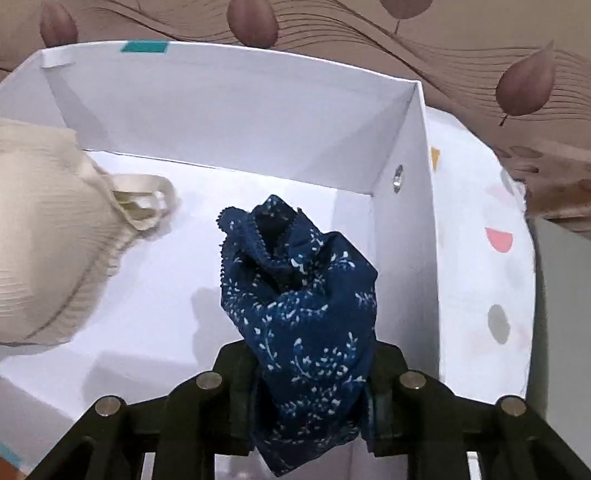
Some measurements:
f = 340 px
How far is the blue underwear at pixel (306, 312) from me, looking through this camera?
0.09 m

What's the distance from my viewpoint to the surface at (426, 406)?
0.07 m

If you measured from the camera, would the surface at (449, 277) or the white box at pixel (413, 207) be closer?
the white box at pixel (413, 207)

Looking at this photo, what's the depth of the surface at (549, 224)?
0.33 m

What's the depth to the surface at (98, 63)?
0.20 m

